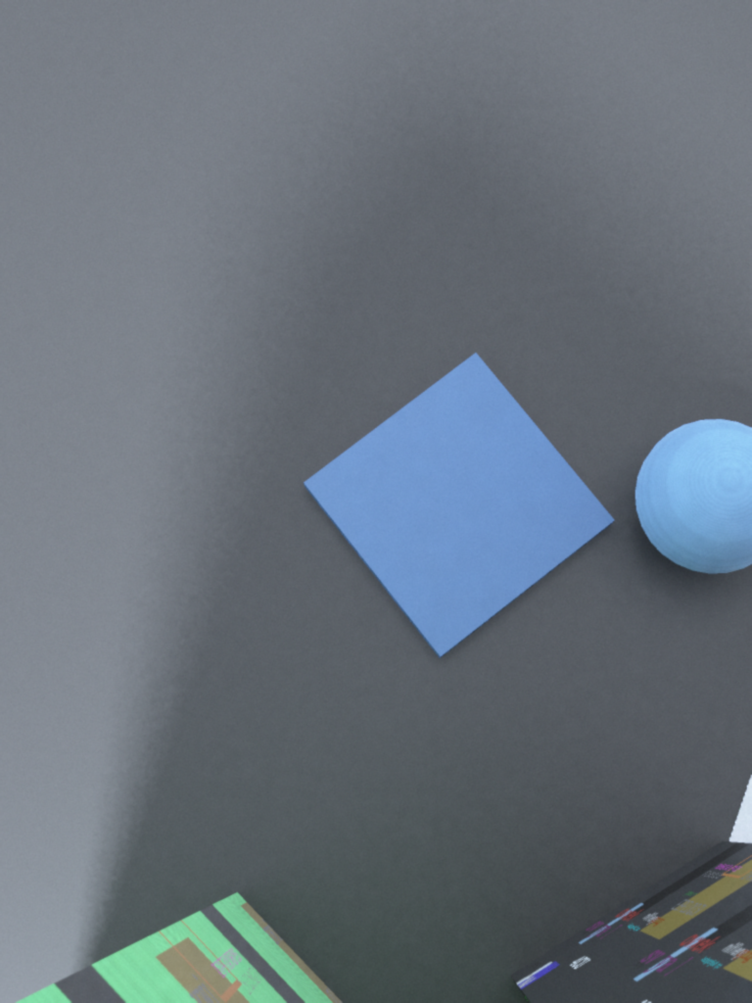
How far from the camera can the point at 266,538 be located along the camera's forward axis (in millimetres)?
368

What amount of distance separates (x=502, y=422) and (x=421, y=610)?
0.051 m

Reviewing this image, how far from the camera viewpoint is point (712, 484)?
1.093ft

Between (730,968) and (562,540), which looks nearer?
(730,968)

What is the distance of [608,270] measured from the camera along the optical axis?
381 mm

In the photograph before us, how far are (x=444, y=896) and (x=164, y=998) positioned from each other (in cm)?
16.2

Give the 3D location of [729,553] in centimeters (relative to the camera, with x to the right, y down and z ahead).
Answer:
(8.0, 1.2, 33.8)

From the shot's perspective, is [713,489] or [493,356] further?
[493,356]

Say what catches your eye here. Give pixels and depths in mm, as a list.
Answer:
- tile (458, 504): 365 mm

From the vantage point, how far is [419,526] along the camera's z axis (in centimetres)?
36.4

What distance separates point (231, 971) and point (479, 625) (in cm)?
12.5

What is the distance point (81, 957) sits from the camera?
0.348 meters

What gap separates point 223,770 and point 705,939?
5.46 inches

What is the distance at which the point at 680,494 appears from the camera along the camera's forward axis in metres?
0.336

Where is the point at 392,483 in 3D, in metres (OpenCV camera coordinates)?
(0.004, -0.004, 0.366)

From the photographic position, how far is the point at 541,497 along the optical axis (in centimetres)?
36.5

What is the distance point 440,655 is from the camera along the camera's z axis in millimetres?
357

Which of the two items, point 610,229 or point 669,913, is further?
point 610,229
